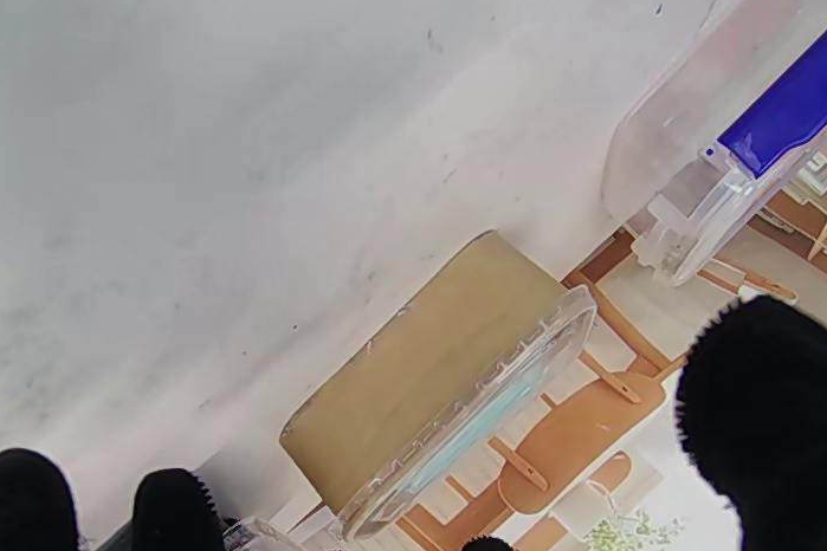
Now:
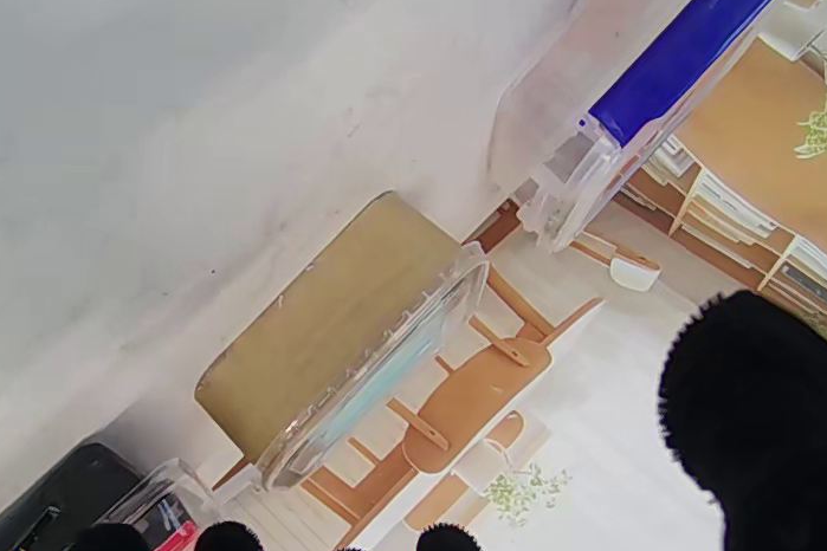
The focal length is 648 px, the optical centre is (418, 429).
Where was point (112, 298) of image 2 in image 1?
[189, 361]
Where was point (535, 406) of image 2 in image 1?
[645, 447]
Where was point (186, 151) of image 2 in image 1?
[262, 214]
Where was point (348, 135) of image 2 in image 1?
[444, 180]
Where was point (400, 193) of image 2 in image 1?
[501, 231]
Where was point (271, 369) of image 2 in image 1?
[358, 418]
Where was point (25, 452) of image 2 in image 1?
[105, 506]
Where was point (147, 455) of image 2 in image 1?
[233, 498]
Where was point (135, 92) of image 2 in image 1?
[201, 162]
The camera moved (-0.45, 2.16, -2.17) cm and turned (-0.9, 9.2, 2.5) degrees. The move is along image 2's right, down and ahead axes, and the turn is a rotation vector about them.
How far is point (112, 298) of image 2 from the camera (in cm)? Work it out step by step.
In image 1: (189, 361)
Lens distortion: small
Corrected for the turn = (189, 361) rotated by (0.9, -9.2, -2.5) degrees = (60, 358)
Parallax in y = 358 − 298 = 60 px
Pixels from centre = 358 − 429 = -71 px
Depth = (focal length × move down − pixels from centre × move ahead) / parallax = (648 × 2.16 − (-71) × (-2.17)) / 60 = (1399.68 − 154.07) / 60 = 1245.61 / 60 = 20.8 cm
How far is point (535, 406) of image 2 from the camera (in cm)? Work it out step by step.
In image 1: (645, 447)
Lens distortion: small
Corrected for the turn = (645, 447) rotated by (0.9, -9.2, -2.5) degrees = (534, 429)
Parallax in y = 429 − 406 = 23 px
Pixels from centre = 429 − 429 = 0 px
Depth = (focal length × move down − pixels from centre × move ahead) / parallax = (648 × 2.16 − 0 × (-2.17)) / 23 = (1399.68 − 0) / 23 = 1399.68 / 23 = 60.9 cm
